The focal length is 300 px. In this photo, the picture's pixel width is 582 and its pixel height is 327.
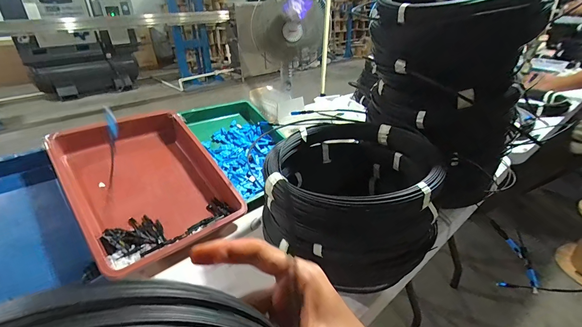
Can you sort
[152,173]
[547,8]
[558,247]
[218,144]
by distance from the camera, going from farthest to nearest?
[558,247] → [218,144] → [152,173] → [547,8]

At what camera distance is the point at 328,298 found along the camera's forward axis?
204mm

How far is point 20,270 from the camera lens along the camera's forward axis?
480mm

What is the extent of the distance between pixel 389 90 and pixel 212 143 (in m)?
0.438

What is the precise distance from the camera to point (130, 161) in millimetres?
675

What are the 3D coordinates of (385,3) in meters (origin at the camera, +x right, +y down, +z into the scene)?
(0.179, -0.303, 0.574)

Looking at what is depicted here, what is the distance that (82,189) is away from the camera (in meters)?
0.588

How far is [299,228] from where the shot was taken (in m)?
0.431

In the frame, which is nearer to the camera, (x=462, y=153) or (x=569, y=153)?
(x=462, y=153)

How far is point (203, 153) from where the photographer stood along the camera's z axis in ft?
2.261

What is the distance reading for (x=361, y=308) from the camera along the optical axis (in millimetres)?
450

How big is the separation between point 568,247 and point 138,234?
195.7cm

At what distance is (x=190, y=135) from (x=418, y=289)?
1.148 meters

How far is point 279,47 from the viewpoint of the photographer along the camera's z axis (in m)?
1.719

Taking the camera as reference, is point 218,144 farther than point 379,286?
Yes

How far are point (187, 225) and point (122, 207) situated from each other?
5.20 inches

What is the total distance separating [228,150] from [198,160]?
0.090 meters

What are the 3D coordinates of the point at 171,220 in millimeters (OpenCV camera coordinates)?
(-236, 112, 600)

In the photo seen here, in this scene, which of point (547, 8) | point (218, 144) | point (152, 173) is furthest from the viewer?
point (218, 144)

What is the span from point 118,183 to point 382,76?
1.966 ft

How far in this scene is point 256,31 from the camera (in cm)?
170.0

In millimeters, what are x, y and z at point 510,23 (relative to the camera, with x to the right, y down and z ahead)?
(398, -253, 549)

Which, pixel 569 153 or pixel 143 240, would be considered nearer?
pixel 143 240
